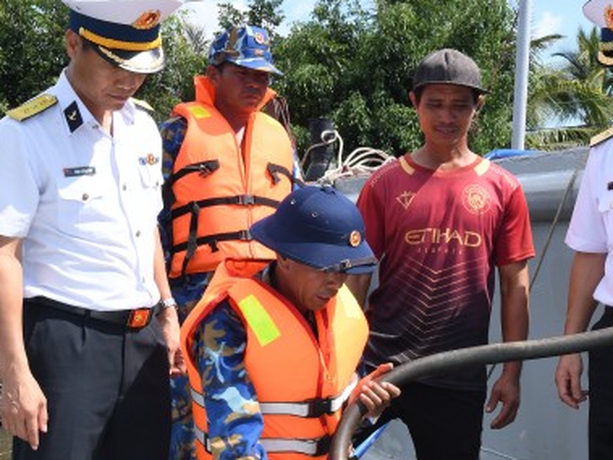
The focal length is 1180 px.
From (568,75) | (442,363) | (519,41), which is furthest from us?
(568,75)

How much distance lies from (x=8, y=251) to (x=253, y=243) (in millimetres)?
1235

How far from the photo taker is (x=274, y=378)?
285 cm

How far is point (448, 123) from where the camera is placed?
349cm

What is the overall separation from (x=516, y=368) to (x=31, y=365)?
1.50 m

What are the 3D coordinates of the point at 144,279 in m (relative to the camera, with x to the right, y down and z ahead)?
(-0.41, 0.13, 2.99)

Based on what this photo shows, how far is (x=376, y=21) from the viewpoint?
20056 millimetres

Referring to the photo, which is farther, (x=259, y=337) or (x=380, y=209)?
(x=380, y=209)

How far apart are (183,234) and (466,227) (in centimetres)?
99

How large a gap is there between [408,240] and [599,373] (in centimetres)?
72

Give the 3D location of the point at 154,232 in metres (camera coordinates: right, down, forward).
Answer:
(-0.40, 0.01, 3.10)

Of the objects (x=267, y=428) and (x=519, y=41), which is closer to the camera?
(x=267, y=428)

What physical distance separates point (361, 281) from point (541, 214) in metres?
1.04

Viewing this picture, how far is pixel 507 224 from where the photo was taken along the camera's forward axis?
3.53m

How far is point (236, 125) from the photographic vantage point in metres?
4.10

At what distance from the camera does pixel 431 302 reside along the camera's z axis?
3449 mm

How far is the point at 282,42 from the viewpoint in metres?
20.7

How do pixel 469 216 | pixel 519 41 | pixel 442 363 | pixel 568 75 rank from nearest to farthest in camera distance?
1. pixel 442 363
2. pixel 469 216
3. pixel 519 41
4. pixel 568 75

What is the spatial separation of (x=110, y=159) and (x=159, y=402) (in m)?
0.63

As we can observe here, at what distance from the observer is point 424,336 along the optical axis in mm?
3443

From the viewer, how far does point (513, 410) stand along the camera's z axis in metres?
3.53

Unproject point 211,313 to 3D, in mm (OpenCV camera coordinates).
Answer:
(-232, 204, 2879)

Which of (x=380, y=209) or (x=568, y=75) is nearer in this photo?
(x=380, y=209)
